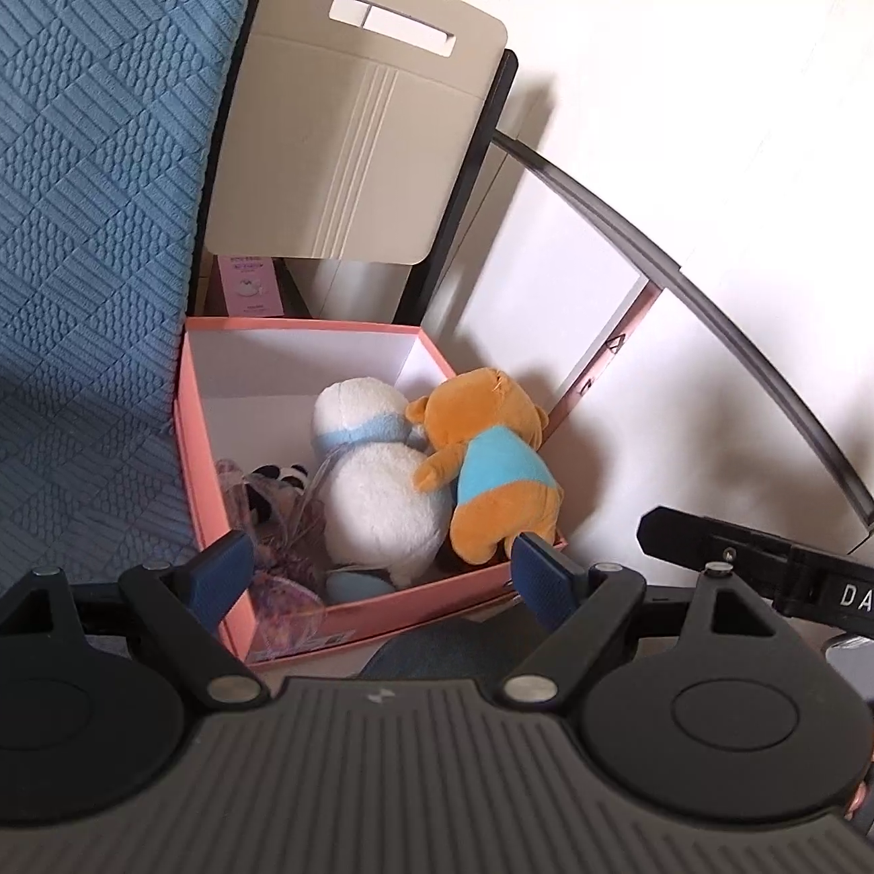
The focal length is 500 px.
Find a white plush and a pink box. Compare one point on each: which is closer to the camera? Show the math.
White plush: pixel (378, 520), depth ≈ 44.8 cm
Pink box: pixel (251, 377), depth ≈ 63.9 cm
Compare the depths: 44.8 < 63.9
Answer: white plush
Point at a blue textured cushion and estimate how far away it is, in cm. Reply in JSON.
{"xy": [31, 144], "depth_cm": 29.0}
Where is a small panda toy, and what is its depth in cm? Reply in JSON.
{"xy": [296, 474], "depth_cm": 50.9}
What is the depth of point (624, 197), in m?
0.547
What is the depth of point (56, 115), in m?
0.287
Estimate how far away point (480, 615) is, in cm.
45.9
